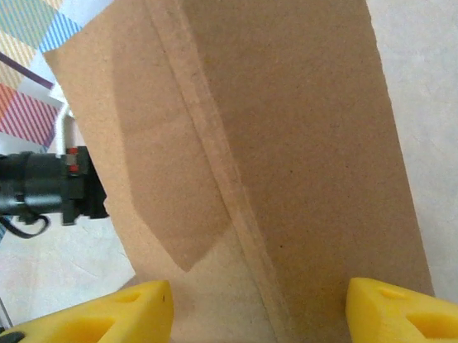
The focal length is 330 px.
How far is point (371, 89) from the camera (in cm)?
10.5
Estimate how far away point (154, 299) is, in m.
0.081
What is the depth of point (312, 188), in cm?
9.1
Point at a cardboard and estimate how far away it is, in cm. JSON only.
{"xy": [228, 97], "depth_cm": 7.5}
